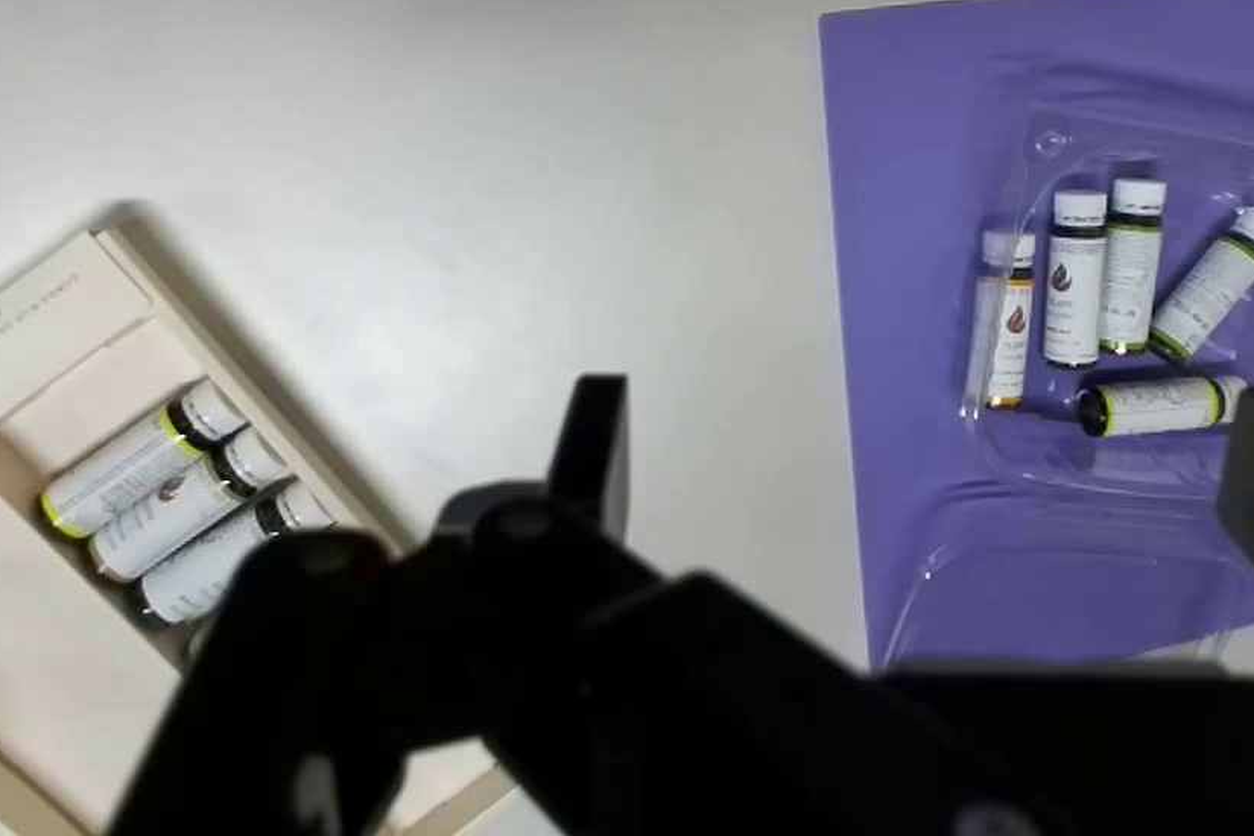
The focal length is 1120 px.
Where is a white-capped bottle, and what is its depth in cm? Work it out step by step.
Position in the image: (181, 430)
Opposite edges: (49, 522), (227, 400)
Size in the image = √((227 − 49)² + (522 − 400)²) = 216 px
Actual size ≈ 7.7 cm
Distance = focal length × actual size ÷ size in the image = 1120 × 7.7 ÷ 216 = 39.9 cm
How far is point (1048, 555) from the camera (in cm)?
54.3
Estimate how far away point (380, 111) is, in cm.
42.8
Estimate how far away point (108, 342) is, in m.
0.419
